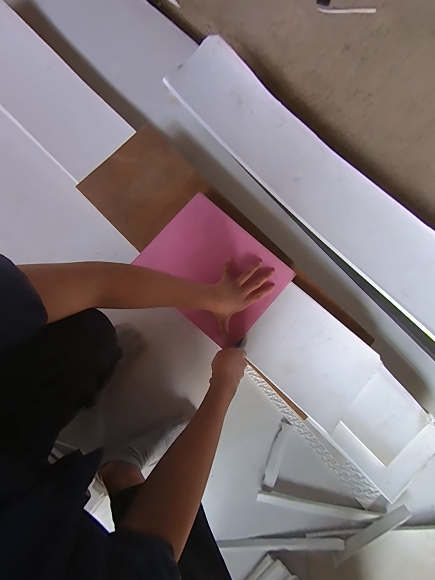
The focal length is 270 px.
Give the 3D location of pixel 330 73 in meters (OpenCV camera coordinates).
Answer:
(0.360, -0.690, 0.856)

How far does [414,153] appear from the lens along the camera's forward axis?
0.804 m

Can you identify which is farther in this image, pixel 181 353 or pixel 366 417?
pixel 181 353

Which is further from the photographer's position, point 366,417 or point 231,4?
point 231,4

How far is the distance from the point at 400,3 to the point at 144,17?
848mm

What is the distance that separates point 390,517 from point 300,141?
84.2cm

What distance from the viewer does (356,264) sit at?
0.646 m

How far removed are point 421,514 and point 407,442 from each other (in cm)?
17.3

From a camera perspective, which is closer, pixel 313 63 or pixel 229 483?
pixel 229 483

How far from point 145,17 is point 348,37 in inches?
25.37

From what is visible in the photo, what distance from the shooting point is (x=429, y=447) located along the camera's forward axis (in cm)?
52.5

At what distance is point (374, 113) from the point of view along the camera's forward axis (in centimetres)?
82.1

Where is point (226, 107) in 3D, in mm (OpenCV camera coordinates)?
(22, -446, 658)

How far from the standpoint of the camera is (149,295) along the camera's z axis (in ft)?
1.092

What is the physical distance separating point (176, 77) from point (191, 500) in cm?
82.5

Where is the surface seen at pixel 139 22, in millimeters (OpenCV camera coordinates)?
(-235, -807, 810)

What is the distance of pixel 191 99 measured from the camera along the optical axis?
2.143 ft

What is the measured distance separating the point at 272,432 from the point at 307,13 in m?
1.269

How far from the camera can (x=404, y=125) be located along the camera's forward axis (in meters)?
0.817

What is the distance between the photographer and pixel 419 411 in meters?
0.526

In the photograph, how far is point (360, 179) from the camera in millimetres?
664

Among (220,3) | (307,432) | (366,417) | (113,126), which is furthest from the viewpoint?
(220,3)

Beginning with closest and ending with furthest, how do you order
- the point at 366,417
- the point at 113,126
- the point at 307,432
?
the point at 366,417, the point at 307,432, the point at 113,126
